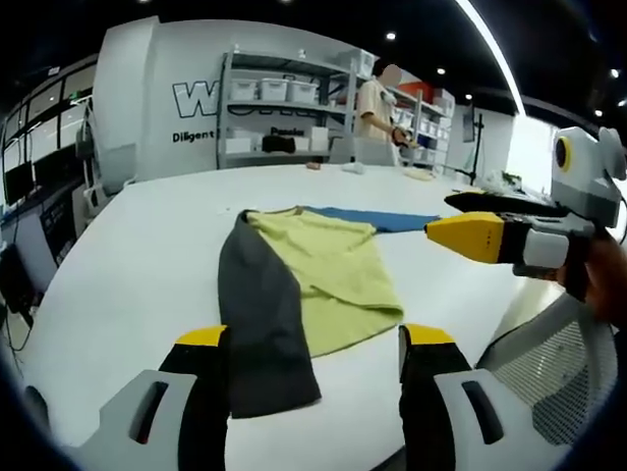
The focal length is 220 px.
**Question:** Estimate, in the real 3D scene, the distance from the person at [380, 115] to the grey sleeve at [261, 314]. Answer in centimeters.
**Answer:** My estimate is 174.9 centimeters.

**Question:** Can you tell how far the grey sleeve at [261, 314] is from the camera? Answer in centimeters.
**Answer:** Its depth is about 23.4 centimeters.

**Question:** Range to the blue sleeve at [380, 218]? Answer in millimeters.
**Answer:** 567 millimeters, roughly.

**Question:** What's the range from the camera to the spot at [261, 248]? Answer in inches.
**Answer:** About 14.1 inches from the camera.

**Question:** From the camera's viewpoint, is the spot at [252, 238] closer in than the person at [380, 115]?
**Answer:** yes

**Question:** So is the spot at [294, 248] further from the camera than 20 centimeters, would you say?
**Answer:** yes

